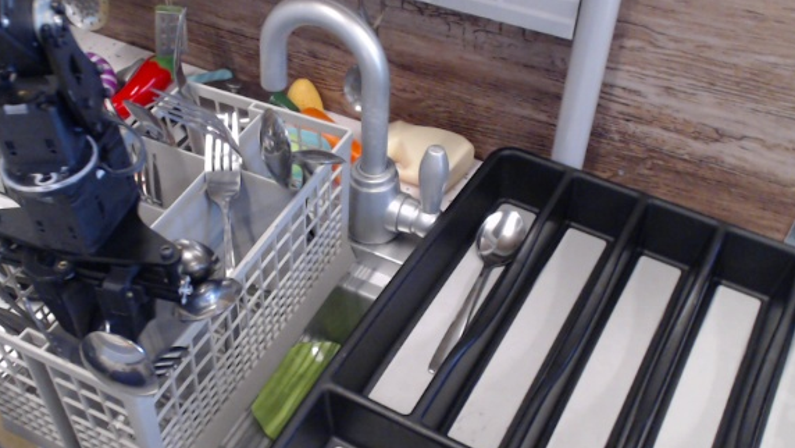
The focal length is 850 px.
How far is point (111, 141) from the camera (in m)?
0.377
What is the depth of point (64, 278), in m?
0.410
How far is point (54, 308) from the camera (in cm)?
41.6
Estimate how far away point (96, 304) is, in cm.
44.3
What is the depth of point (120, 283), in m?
0.389
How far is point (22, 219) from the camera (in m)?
0.400
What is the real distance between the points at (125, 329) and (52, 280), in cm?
4.1
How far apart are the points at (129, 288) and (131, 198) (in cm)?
4.4
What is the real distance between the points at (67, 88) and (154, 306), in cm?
13.9
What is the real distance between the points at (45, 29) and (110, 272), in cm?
12.9
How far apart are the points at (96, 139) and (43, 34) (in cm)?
7.2
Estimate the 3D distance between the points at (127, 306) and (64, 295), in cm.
4.0
